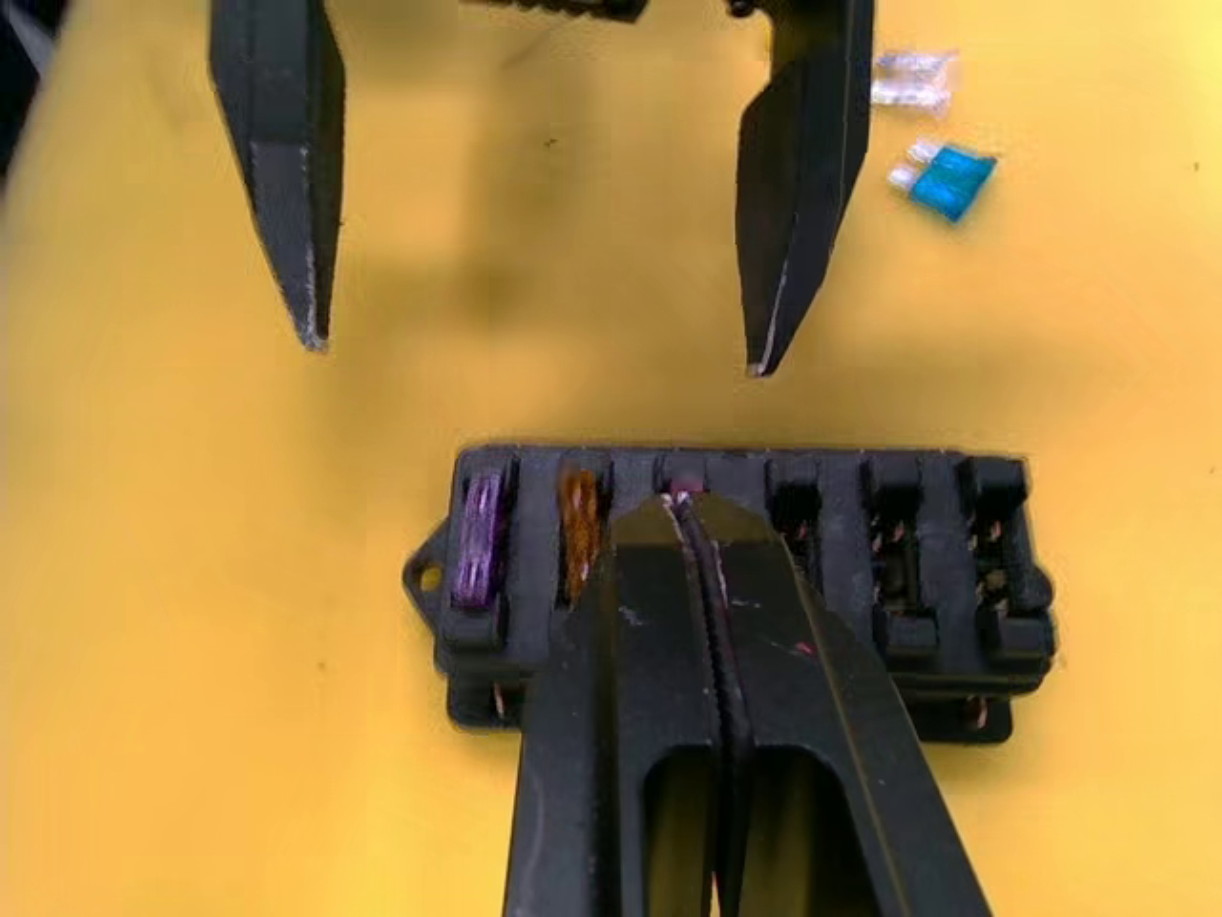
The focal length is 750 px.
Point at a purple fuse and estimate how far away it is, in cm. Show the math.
Pixel: (482, 530)
Endpoints: (471, 606), (491, 470)
Apparent size = sqrt((491 - 471)^2 + (606 - 470)^2) = 137 px
Actual size: about 2.1 cm
Distance from the camera = focal length * actual size / apparent size = 750 * 2.1 / 137 = 11.5 cm
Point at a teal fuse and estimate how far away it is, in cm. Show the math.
Pixel: (951, 176)
Endpoints: (909, 154), (978, 192)
Apparent size = sqrt((978 - 909)^2 + (192 - 154)^2) = 79 px
Actual size: about 1.8 cm
Distance from the camera = focal length * actual size / apparent size = 750 * 1.8 / 79 = 17.1 cm
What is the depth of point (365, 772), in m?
0.127
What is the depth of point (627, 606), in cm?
6.9
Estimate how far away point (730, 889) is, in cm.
6.4
